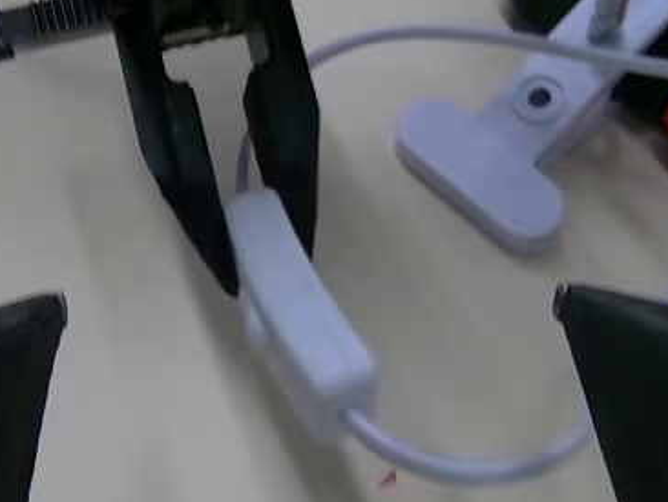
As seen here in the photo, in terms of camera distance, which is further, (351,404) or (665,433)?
(351,404)

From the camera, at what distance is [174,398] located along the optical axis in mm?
218

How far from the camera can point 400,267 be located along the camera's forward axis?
0.866 feet

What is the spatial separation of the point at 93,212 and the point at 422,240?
121 mm

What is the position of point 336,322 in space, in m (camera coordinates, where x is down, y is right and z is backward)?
(0.014, 0.000, -0.145)

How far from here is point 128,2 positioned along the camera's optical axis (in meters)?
0.176

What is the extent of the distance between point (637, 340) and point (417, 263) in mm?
178

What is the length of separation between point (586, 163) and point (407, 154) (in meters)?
0.081

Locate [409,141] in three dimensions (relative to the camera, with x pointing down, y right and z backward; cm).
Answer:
(-4.2, 2.8, -28.2)

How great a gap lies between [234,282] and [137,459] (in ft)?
0.236

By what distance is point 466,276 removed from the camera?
26.8 centimetres

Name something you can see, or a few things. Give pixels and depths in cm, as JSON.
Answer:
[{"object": "switch", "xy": [300, 309], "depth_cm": 14.7}]

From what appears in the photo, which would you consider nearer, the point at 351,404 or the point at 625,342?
the point at 625,342

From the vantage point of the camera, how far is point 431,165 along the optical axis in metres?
0.278

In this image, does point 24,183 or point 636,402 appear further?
point 24,183

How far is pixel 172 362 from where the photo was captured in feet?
0.737

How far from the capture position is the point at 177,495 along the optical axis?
20.3cm

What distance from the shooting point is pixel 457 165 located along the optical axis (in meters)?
0.277
